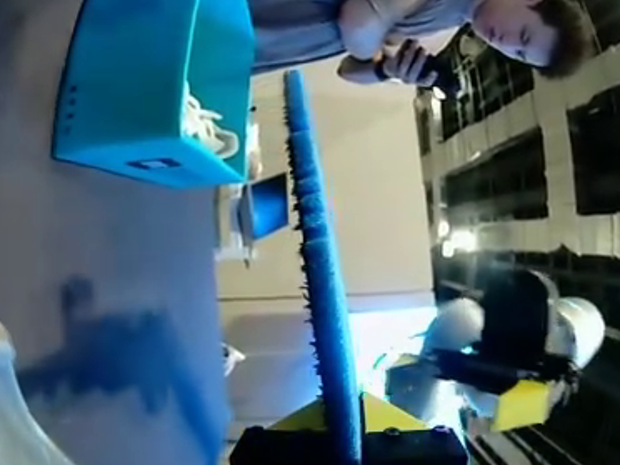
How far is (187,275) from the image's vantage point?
2.305 feet

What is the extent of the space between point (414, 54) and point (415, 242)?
6.349 ft

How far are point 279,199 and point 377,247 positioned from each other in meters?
0.832

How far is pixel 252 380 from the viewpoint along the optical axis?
6.882 ft

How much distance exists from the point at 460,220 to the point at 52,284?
19.485 feet

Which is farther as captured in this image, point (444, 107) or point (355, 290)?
point (444, 107)

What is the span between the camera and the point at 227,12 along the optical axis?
1.687 ft

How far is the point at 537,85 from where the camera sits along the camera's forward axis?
368.9 cm

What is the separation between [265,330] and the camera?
2.257 meters

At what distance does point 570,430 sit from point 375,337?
11.608ft

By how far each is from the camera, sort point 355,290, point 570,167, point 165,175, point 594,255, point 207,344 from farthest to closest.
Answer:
point 570,167, point 594,255, point 355,290, point 207,344, point 165,175

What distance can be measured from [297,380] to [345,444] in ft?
7.323

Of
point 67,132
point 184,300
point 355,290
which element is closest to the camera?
point 67,132

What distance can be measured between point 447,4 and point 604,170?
144.84 inches

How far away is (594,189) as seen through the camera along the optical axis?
299.1 centimetres

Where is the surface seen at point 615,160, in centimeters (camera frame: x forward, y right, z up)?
(265.7, 320.6, 85.8)

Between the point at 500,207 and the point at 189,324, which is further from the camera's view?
the point at 500,207

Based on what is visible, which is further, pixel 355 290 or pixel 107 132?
pixel 355 290

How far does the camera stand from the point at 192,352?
2.258 feet

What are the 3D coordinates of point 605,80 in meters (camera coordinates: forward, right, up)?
(2.583, 3.147, 1.783)

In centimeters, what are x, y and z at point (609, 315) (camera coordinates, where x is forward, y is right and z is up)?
(276.5, 326.5, -87.1)

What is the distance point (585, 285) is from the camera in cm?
312.1

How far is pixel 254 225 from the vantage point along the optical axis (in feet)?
6.249
